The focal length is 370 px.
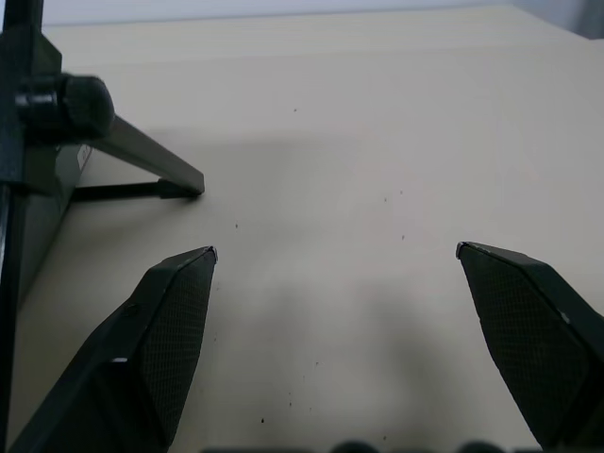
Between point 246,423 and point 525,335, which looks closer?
point 525,335

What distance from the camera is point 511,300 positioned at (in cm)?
7.9

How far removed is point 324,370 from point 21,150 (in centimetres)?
10.6

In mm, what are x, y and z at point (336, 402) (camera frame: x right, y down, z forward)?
(13, 57, 121)

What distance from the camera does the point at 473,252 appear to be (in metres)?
0.096

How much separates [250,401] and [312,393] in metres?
0.021

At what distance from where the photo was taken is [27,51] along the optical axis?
8.2 centimetres

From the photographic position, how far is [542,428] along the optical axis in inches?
2.73

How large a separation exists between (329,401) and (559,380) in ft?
0.238

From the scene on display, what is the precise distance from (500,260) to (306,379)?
75 mm

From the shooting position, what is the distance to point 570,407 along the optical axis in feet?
0.205

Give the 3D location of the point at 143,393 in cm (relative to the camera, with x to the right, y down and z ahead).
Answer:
(-2.6, 2.8, 6.3)

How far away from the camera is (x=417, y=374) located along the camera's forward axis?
12.3 cm

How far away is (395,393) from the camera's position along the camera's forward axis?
0.394ft

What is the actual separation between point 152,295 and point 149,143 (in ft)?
0.284

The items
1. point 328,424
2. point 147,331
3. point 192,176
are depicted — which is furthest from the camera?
point 192,176

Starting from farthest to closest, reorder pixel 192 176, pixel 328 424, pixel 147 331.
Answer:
pixel 192 176 → pixel 328 424 → pixel 147 331

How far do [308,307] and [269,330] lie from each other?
17 millimetres

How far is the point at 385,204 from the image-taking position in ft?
0.611

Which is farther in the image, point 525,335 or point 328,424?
point 328,424

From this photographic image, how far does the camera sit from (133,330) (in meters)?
0.064

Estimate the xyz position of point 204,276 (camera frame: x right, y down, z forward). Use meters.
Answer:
(-0.023, 0.013, 0.094)

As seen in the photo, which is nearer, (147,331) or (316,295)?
(147,331)
